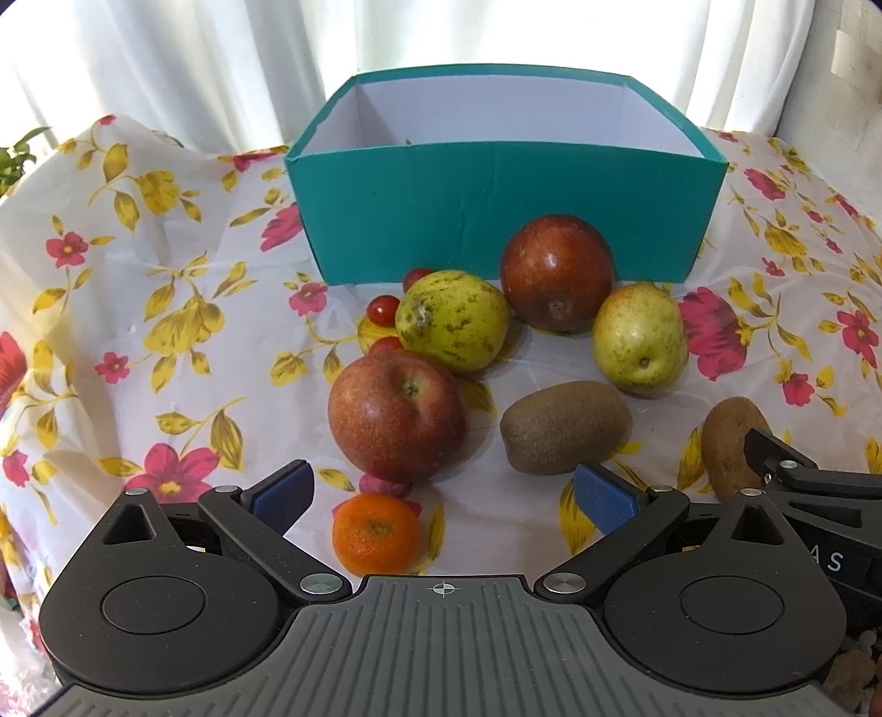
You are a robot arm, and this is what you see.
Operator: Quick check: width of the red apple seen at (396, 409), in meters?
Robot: I'd estimate 0.064 meters.
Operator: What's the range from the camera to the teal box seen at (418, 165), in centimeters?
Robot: 22.0 centimeters from the camera.
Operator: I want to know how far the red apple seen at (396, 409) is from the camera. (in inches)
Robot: The depth is 7.1 inches.
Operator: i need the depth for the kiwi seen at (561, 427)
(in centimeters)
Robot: Its depth is about 18.9 centimeters.
